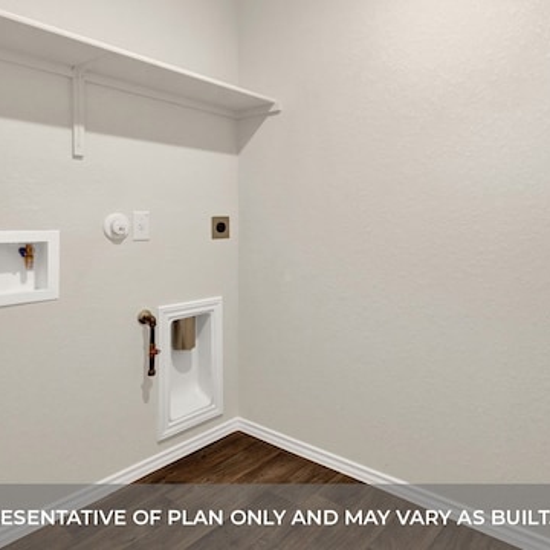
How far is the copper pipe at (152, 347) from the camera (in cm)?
186.4
